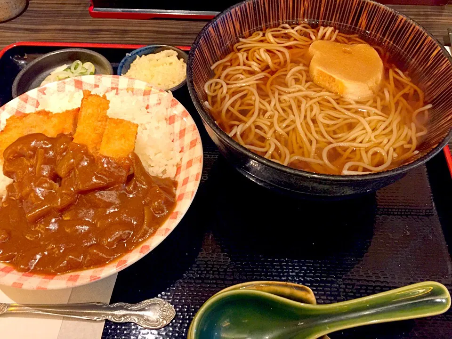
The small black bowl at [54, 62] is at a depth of 40.7 centimeters.
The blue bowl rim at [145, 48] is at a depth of 40.7 centimeters.
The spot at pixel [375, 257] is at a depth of 28.9 centimeters.
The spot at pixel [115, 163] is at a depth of 29.7 centimeters.
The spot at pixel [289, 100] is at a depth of 31.4 centimeters.
